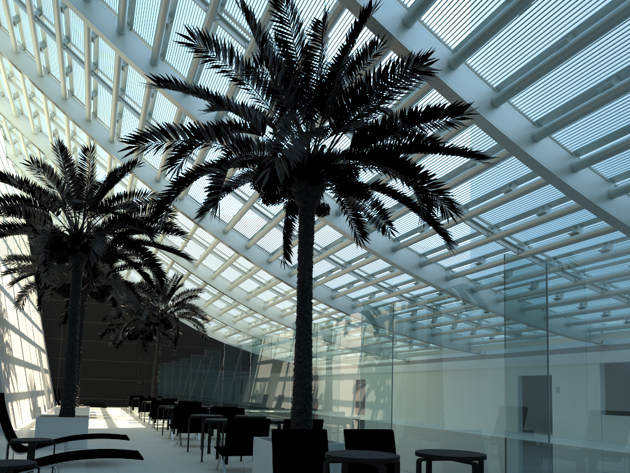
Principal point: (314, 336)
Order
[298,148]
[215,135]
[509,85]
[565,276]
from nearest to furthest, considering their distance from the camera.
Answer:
[565,276] < [298,148] < [215,135] < [509,85]

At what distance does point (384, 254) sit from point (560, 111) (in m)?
6.55

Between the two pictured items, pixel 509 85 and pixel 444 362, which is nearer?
pixel 444 362

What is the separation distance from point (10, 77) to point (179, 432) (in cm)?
1611

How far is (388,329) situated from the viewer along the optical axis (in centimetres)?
770

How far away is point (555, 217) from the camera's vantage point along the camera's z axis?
10845 mm

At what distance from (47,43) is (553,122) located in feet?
49.7

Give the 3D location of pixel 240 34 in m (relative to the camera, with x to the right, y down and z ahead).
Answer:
(-1.46, -5.94, 10.56)

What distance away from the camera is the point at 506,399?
15.8 feet

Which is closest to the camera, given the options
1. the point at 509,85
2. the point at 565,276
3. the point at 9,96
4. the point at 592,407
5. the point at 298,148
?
the point at 592,407

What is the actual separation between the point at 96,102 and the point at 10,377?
914 cm

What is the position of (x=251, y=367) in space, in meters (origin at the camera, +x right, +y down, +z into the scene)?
(-1.50, 0.73, 12.74)

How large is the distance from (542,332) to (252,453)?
201 inches

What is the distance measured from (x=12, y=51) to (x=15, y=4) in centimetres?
209

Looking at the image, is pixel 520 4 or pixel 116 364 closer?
pixel 520 4

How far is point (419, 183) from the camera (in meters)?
7.04

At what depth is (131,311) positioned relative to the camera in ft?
75.9

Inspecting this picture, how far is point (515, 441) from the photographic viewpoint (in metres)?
4.83

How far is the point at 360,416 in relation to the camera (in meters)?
7.41

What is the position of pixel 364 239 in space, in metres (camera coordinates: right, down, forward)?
(0.93, -1.82, 10.08)

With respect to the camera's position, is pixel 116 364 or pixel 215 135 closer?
pixel 215 135

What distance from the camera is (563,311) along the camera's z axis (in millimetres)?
4934

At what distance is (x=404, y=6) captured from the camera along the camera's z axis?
27.6 feet
